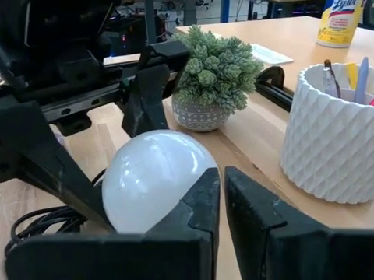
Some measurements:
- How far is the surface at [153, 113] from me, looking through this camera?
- 18.4 cm
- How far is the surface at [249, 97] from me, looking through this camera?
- 47.9 cm
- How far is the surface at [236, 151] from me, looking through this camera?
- 34.5 cm
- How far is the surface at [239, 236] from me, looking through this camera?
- 8.8 cm
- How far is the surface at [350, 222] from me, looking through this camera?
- 24.2 cm
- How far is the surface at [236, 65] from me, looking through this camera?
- 32.0 cm
